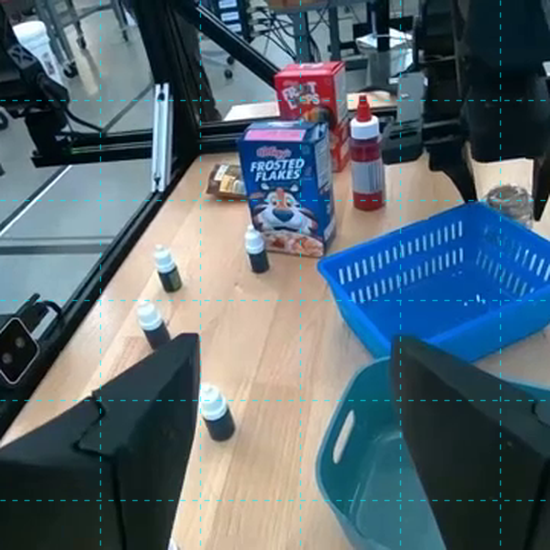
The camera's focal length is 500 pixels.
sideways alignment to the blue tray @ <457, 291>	Right: 15.8 cm
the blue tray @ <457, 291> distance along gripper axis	28.5 cm
